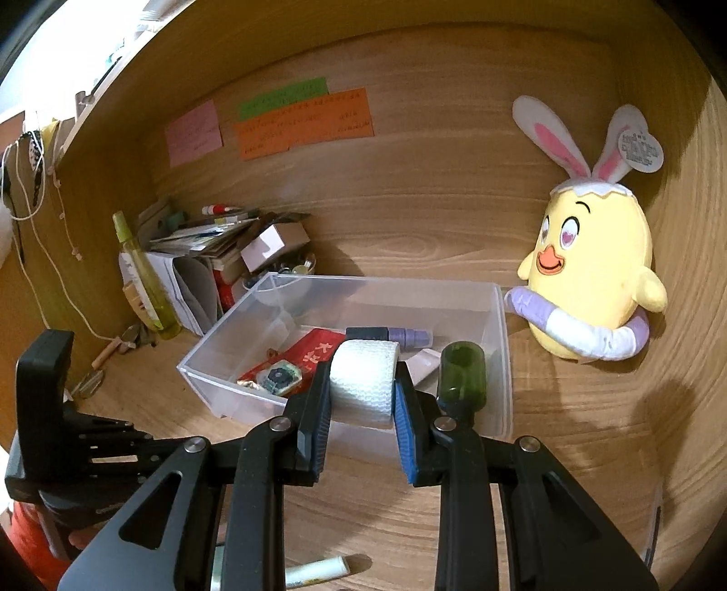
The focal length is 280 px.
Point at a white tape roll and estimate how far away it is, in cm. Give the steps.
Pixel: (362, 366)
Opposite edges: (357, 425), (366, 340)
Size in pixels = sqrt((366 - 357)**2 + (425 - 340)**2) = 85 px
Physical size ~ 3.5 cm
Depth = focal length * physical size / size in pixels = 280 * 3.5 / 85 = 11.5 cm
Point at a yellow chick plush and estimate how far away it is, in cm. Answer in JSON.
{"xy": [589, 272], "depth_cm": 16.9}
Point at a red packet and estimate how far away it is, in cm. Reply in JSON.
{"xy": [316, 348], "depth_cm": 30.5}
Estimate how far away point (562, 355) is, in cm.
21.3
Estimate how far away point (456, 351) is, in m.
0.230
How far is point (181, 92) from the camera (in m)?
0.256
